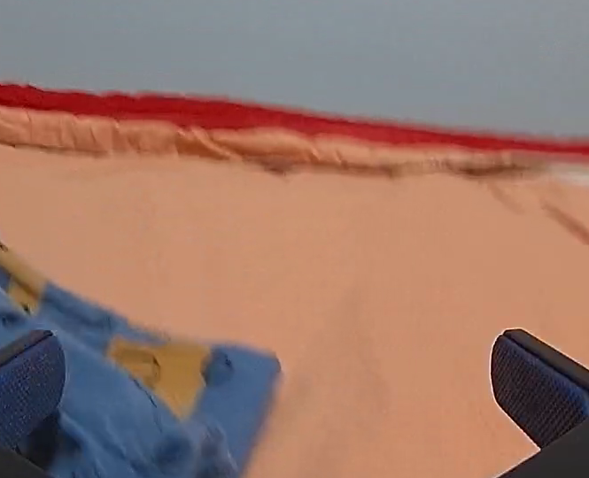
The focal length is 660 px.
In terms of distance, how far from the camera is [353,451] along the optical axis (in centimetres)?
20.8

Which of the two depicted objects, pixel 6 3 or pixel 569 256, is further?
pixel 6 3

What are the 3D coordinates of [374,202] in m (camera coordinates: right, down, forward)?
(0.048, -0.022, 0.401)

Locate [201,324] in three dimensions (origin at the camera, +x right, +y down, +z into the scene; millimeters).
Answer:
(-37, 35, 265)

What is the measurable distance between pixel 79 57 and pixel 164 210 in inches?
42.91

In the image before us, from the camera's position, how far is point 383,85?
1.41 m

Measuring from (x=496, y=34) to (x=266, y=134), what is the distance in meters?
1.11

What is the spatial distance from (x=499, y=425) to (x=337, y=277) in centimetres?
11.3

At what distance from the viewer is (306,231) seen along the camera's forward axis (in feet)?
1.16

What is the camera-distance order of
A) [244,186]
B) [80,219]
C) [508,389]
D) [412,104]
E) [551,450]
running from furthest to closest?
[412,104] > [244,186] > [80,219] > [508,389] > [551,450]

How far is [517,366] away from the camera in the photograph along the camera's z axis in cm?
12.5

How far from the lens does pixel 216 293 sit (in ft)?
0.95

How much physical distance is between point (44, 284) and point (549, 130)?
4.829 ft

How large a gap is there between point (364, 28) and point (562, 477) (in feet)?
4.50

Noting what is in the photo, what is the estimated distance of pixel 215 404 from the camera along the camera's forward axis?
20.6 cm

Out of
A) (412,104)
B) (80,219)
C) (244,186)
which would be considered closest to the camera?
(80,219)

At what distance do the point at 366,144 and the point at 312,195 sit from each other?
0.09 meters

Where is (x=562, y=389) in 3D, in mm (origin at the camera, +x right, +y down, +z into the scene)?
(47, 27, 107)

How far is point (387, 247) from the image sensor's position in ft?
1.14

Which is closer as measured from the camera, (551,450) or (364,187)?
(551,450)

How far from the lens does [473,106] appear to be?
145.4cm

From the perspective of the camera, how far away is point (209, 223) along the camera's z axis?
35.0 cm

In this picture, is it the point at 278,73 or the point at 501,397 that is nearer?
the point at 501,397
